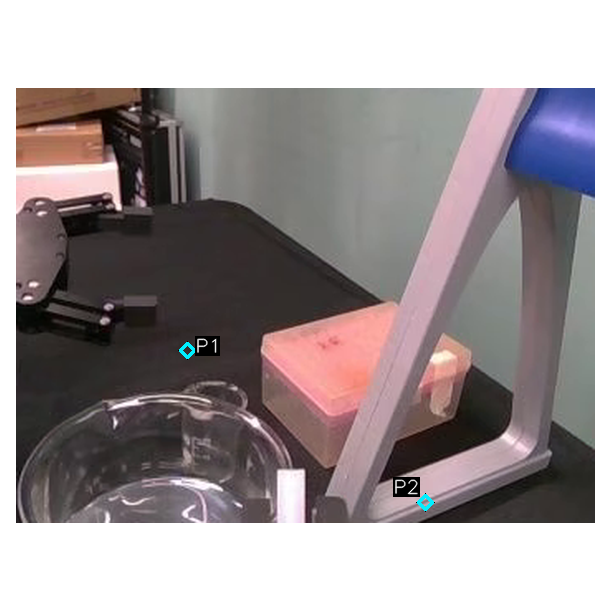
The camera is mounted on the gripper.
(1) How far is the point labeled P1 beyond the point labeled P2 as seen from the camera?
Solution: 153 mm
